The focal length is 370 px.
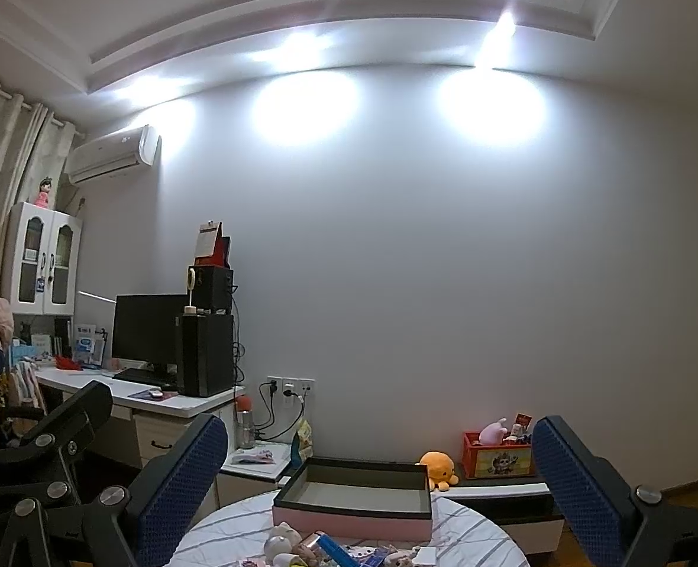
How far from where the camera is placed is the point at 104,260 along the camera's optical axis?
2.04m

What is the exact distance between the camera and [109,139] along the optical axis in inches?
77.18

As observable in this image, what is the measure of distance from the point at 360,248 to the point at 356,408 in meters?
0.77

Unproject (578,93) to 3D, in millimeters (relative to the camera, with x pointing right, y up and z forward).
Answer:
(1347, 1197, 1672)

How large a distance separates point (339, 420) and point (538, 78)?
2233mm

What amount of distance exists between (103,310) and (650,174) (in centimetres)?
351.6

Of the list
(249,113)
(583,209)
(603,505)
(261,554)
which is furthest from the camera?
(249,113)

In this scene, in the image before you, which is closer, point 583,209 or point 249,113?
point 583,209

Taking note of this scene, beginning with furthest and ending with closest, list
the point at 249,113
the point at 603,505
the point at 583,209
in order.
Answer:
1. the point at 249,113
2. the point at 583,209
3. the point at 603,505

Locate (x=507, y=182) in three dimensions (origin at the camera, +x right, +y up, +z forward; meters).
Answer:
(0.792, 0.524, 1.678)

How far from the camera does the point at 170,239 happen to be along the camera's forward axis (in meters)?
1.95

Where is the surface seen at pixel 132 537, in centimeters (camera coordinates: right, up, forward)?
(-5.5, -5.9, 6.1)

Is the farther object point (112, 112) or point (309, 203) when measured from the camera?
point (112, 112)

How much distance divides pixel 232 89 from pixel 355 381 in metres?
1.92

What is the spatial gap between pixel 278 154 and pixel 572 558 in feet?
8.22

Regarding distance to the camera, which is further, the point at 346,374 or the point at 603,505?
the point at 346,374

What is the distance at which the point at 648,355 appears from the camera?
1.44 meters

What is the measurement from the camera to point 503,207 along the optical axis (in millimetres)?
1666

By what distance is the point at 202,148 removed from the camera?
199.2cm

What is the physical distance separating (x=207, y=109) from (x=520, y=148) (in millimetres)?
1886

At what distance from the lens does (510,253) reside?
163.4cm

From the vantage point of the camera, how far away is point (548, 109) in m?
1.69

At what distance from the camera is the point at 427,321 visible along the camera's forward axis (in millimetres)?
1657
